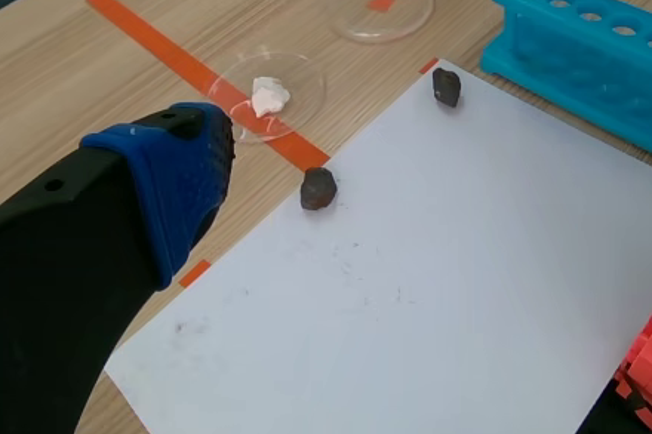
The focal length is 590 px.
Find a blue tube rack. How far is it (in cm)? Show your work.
Position in the image: (606, 59)
Edge pixels: (576, 113), (628, 5)
Span in the image = sqrt((628 - 576)^2 + (113 - 5)^2) = 120 px
Actual span: about 7.4 cm
Depth = focal length * actual span / span in the image = 590 * 7.4 / 120 = 36.4 cm
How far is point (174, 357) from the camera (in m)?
0.318
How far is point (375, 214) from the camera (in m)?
0.363
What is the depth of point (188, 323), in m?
0.330
